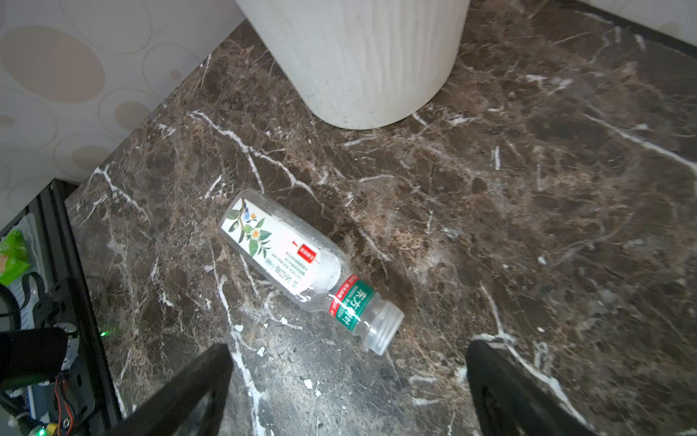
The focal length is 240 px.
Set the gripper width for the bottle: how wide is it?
approximately 0.061 metres

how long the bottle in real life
approximately 0.199 metres

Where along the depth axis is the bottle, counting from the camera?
approximately 0.228 metres

